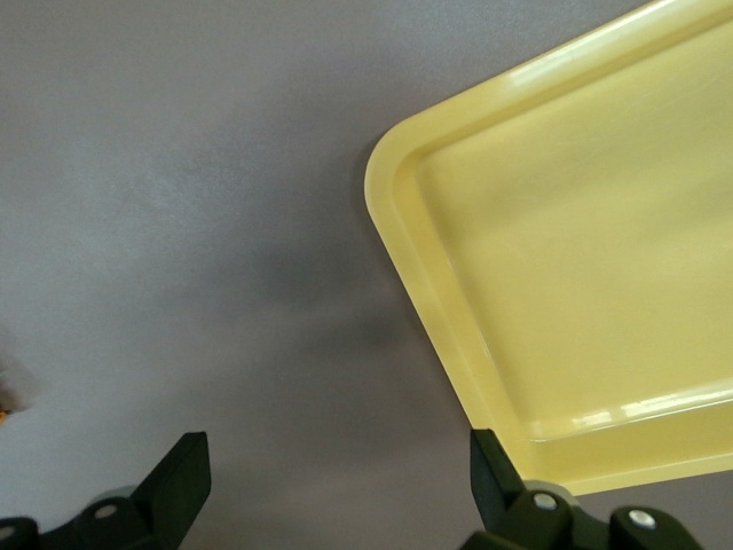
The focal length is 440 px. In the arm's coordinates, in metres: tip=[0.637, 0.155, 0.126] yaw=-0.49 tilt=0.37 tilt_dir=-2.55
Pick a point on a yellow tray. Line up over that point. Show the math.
Yellow tray: at (551, 209)
Spot straight below the gripper: (385, 287)
Offset right in the picture ≈ 0.091 m
Offset up in the picture ≈ 0.053 m
Picture right, in the arm's axes = (cos(yaw), sin(yaw)) = (cos(-0.49), sin(-0.49)) = (0.882, -0.471)
Picture up, in the arm's axes = (-sin(yaw), cos(yaw)) = (0.471, 0.882)
Move = offset right × picture right + offset up × picture up = 0.091 × (0.882, -0.471) + 0.053 × (0.471, 0.882) = (0.105, 0.004) m
Target = tip + move = (0.637, 0.155) + (0.105, 0.004) = (0.742, 0.159) m
Distance to move = √(0.105² + 0.004²) = 0.105 m
Lined up before the move (within 0.02 m)? 0.105 ≥ 0.02, so no
